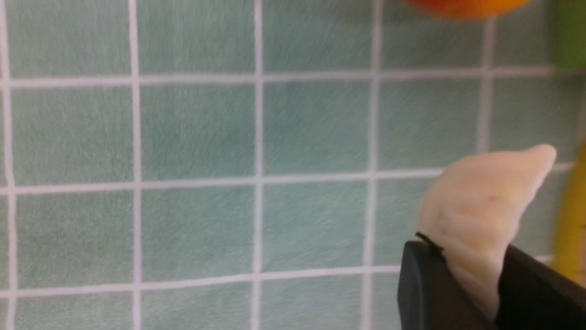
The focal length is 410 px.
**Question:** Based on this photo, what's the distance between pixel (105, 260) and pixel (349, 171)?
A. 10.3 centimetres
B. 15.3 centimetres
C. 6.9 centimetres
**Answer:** A.

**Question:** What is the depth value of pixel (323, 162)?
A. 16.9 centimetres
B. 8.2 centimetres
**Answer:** A.

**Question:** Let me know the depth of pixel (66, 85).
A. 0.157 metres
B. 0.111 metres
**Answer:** A.

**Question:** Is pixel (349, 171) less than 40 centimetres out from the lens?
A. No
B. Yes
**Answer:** B.

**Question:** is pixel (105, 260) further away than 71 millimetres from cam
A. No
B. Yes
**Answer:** B.

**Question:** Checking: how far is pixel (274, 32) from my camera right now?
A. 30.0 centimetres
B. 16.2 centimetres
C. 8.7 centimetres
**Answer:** B.

